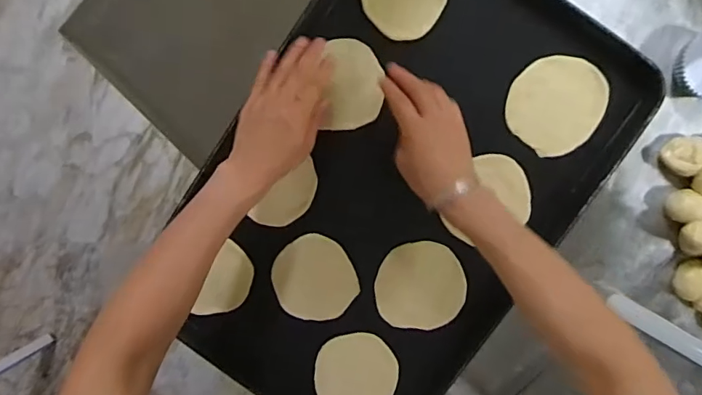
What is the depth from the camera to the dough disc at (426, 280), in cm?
62.5
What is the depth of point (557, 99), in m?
0.588
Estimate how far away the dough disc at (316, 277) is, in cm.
63.1
